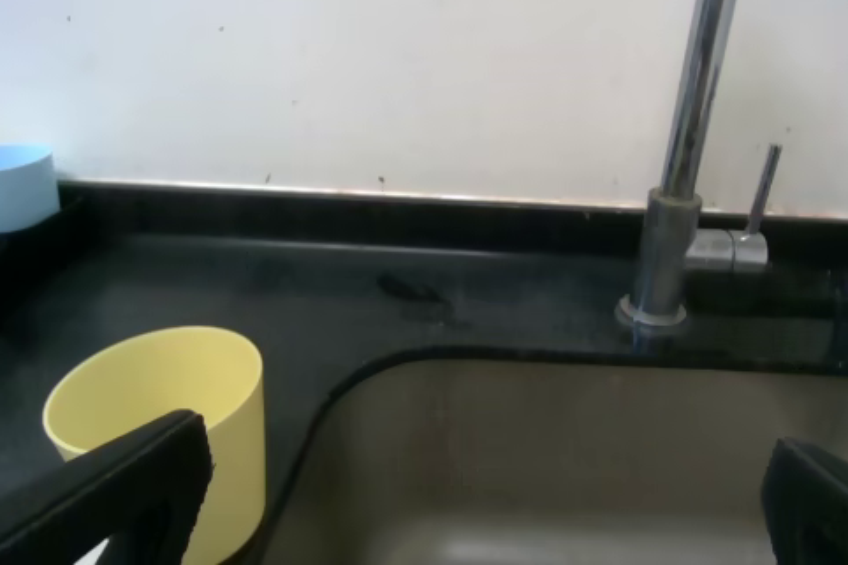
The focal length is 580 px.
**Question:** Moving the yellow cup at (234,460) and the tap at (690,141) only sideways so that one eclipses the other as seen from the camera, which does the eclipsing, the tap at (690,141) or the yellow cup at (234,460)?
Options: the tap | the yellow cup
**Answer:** the yellow cup

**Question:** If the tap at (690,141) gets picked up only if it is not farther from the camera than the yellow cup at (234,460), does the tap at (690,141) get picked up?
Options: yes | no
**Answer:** no

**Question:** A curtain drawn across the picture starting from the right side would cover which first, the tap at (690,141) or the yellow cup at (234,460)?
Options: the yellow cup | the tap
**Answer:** the tap

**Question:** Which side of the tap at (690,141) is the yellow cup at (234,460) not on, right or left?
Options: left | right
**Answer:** right

